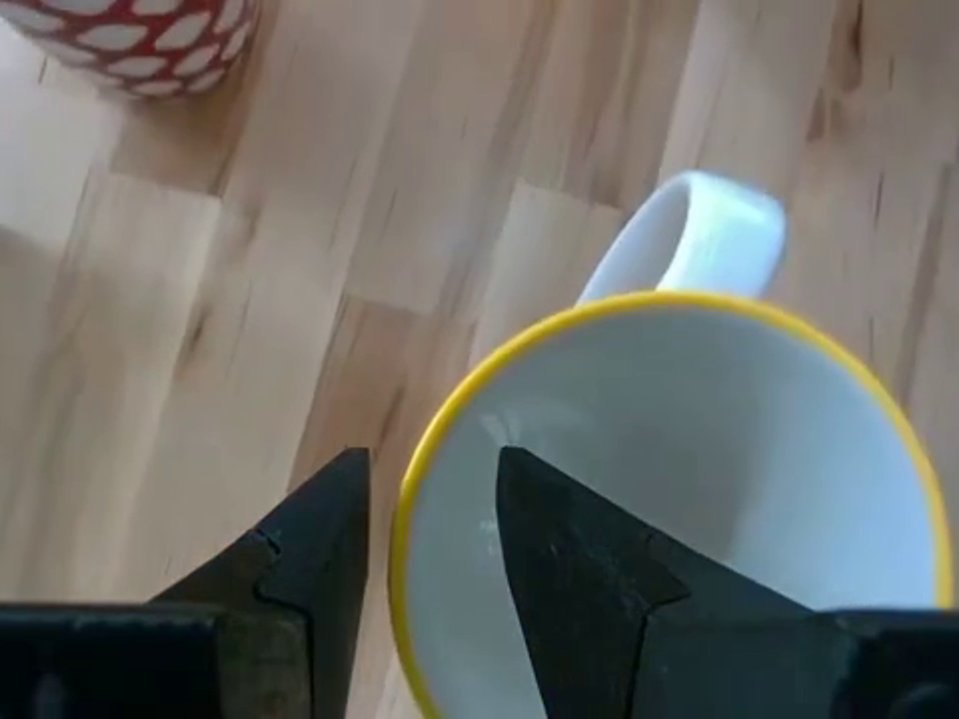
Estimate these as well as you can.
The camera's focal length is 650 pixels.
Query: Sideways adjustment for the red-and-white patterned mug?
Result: 6.9 cm to the left.
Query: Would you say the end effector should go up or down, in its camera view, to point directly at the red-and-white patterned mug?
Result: Up.
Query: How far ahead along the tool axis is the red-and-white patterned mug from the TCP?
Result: About 8.6 cm.
